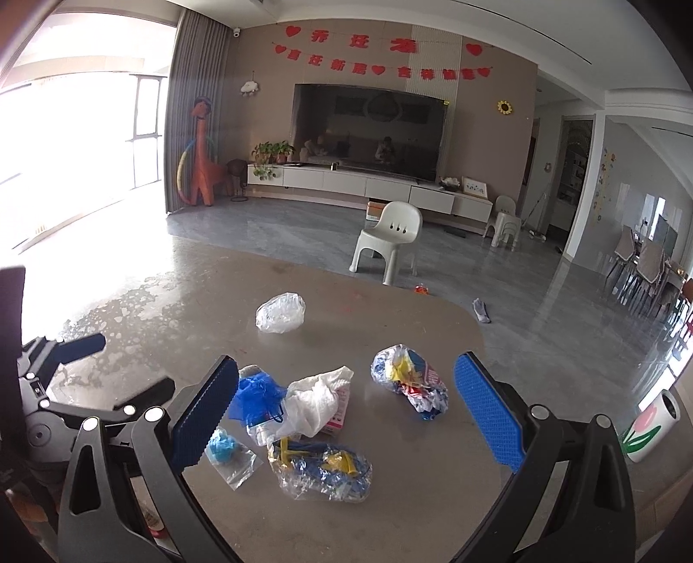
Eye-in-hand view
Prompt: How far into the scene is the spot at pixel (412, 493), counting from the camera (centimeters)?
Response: Close to 25.3 cm.

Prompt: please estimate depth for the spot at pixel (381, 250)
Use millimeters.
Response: 1471 mm, roughly.

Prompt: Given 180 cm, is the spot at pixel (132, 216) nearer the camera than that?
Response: Nope

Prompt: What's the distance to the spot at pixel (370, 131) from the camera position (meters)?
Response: 2.389 m or so.

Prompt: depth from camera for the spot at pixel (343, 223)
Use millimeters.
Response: The camera is 2475 mm from the spot at pixel (343, 223).

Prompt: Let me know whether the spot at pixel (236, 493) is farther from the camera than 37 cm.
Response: Nope

